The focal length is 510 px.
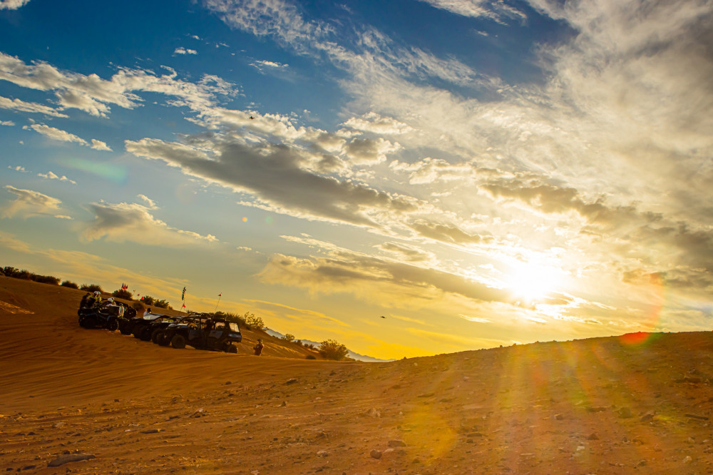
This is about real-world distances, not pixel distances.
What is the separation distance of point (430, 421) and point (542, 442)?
7.34ft

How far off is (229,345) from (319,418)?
19.2m

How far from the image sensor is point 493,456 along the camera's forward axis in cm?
660

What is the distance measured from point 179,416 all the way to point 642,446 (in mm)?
8242

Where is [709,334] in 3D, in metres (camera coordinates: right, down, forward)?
(8.84, 2.44, 12.85)

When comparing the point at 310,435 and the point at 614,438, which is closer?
the point at 614,438

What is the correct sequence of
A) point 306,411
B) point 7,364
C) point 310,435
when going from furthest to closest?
point 7,364 → point 306,411 → point 310,435

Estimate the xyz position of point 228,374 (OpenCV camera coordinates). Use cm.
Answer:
(-431, 460, 1730)

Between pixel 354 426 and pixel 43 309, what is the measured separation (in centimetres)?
3630

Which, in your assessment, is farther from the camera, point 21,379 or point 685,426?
point 21,379

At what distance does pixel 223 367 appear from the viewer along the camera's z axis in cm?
1892

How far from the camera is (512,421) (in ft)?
26.6

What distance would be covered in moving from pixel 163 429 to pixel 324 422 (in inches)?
113

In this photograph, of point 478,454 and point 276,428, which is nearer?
point 478,454

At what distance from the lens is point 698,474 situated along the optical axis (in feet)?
17.9

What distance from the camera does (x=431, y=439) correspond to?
764cm

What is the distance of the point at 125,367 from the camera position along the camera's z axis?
19891 mm

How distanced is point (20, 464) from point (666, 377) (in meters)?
10.8

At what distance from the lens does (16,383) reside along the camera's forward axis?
17.0 m

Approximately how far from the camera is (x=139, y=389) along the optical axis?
48.9ft

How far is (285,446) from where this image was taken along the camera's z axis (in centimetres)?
771

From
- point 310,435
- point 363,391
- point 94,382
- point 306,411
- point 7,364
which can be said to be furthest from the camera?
point 7,364

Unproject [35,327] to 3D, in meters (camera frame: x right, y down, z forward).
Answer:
(-17.51, 4.88, 28.00)
